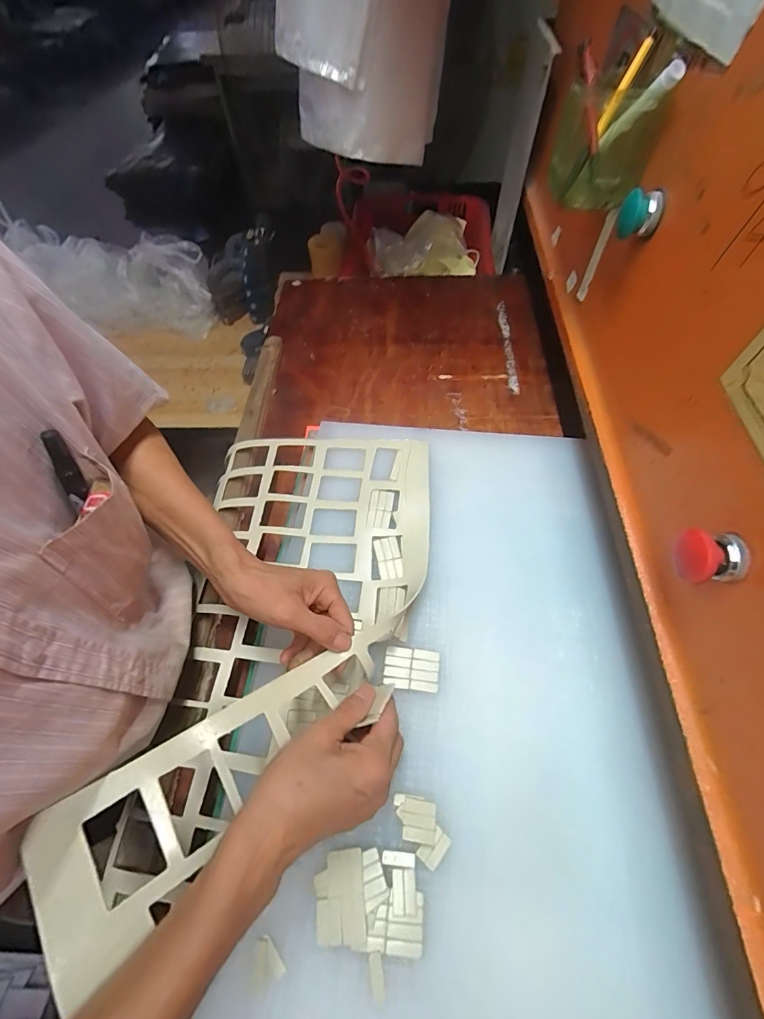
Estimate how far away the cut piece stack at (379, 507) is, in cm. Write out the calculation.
Edge pixels: (381, 489), (381, 528)
True size ≈ 4.9 cm
Size in the image = 528 − 489 = 39 px
Focal length ≈ 400 px
Depth = focal length × true size / size in the image = 400 × 4.9 / 39 = 50.3 cm
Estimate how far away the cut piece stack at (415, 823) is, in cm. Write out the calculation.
Edge pixels: (414, 796), (415, 844)
True size ≈ 4.2 cm
Size in the image = √((415 − 414)² + (844 − 796)²) = 48 px
Depth = focal length × true size / size in the image = 400 × 4.2 / 48 = 35.0 cm
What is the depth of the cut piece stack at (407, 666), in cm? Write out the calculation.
Edge pixels: (383, 669), (440, 669)
True size ≈ 5.8 cm
Size in the image = 440 − 383 = 57 px
Depth = focal length × true size / size in the image = 400 × 5.8 / 57 = 40.7 cm
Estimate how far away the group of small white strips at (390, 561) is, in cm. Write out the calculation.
Edge pixels: (385, 536), (392, 580)
True size ≈ 5.2 cm
Size in the image = √((392 − 385)² + (580 − 536)²) = 45 px
Depth = focal length × true size / size in the image = 400 × 5.2 / 45 = 46.2 cm
